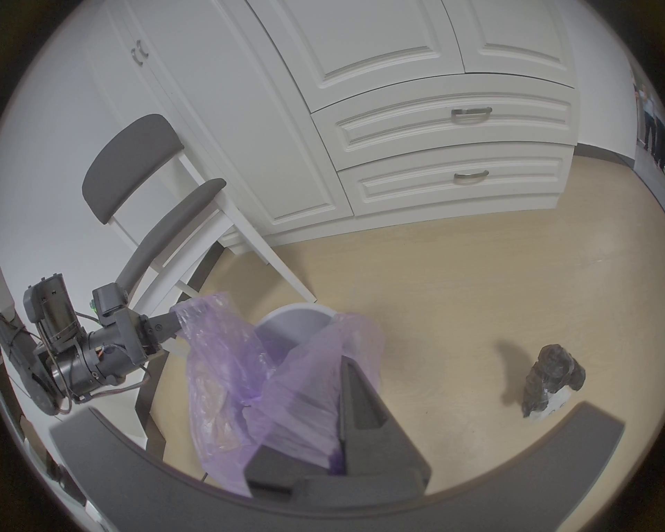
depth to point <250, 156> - 50.5 centimeters.
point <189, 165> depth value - 46.2 centimeters.
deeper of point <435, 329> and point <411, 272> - Point <411, 272>.
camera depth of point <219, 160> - 52.0 centimeters.
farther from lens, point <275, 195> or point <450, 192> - Point <275, 195>.
